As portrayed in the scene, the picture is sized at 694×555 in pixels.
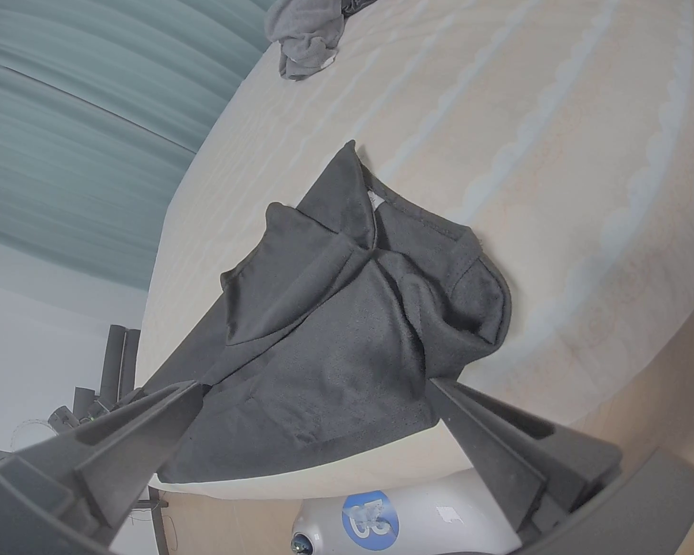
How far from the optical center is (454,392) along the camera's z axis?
3.21 inches

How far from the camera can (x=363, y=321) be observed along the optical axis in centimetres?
15.7

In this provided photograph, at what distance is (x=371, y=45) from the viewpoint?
259 mm

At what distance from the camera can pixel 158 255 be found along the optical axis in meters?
0.947

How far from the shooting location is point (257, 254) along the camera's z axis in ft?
0.876

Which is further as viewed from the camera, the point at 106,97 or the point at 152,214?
the point at 152,214

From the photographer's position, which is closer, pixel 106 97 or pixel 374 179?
pixel 374 179

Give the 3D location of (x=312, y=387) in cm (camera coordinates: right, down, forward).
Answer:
(-2.3, 8.0, 17.0)

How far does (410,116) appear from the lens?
0.191m

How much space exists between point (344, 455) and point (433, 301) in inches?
4.44

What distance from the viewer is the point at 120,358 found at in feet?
5.046

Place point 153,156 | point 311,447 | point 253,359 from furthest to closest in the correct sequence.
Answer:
point 153,156 > point 253,359 > point 311,447

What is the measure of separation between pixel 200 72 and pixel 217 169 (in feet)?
3.508

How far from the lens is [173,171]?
1.346m

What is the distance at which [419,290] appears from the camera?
138mm

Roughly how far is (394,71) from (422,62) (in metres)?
0.036

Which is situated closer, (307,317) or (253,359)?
(307,317)

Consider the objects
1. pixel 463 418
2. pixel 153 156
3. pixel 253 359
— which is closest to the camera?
pixel 463 418

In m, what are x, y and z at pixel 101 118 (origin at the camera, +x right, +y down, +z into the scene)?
(-1.467, -0.974, 0.853)

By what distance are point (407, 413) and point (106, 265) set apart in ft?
8.952

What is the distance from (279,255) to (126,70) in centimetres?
168.6

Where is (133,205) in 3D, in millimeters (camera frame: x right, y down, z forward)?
(-1602, -539, 1383)

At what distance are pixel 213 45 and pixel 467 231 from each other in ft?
5.471
